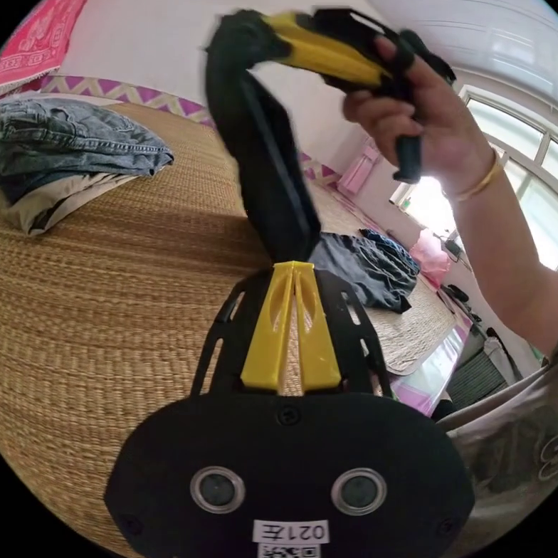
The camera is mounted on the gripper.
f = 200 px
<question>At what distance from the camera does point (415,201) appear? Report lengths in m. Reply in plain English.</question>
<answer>The camera is 1.88 m from point (415,201).</answer>
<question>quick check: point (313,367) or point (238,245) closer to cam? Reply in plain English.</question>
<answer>Point (313,367) is nearer the lens.</answer>
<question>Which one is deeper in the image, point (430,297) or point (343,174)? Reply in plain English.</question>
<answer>The more distant is point (343,174).</answer>
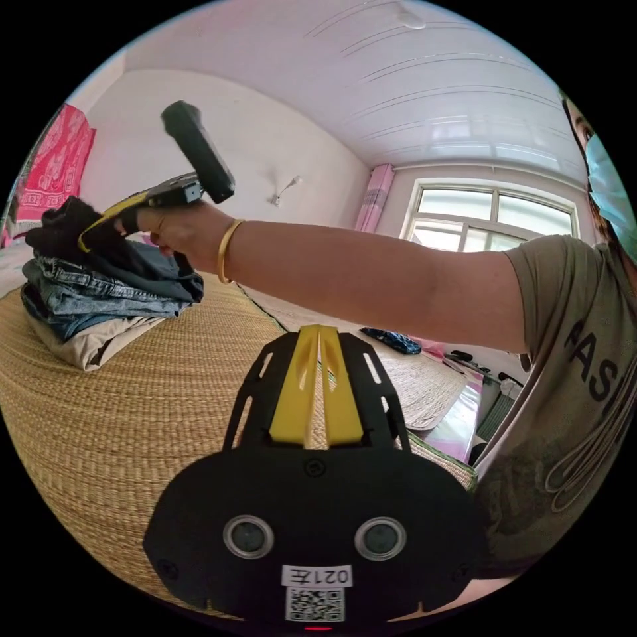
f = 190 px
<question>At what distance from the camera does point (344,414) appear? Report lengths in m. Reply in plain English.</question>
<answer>The camera is 0.07 m from point (344,414).</answer>
